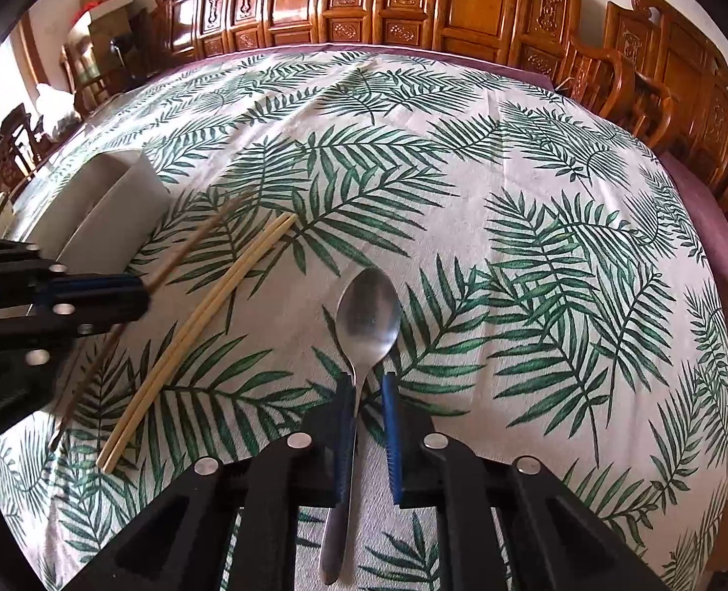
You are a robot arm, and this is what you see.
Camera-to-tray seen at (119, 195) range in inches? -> 5.7
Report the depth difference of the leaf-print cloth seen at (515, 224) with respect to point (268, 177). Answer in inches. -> -1.2
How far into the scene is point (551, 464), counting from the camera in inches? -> 4.1
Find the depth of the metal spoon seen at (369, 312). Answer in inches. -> 5.4
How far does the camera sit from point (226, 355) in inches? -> 5.4
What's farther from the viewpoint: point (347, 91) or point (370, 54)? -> point (370, 54)
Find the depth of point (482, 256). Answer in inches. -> 6.4
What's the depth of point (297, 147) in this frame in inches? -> 8.8
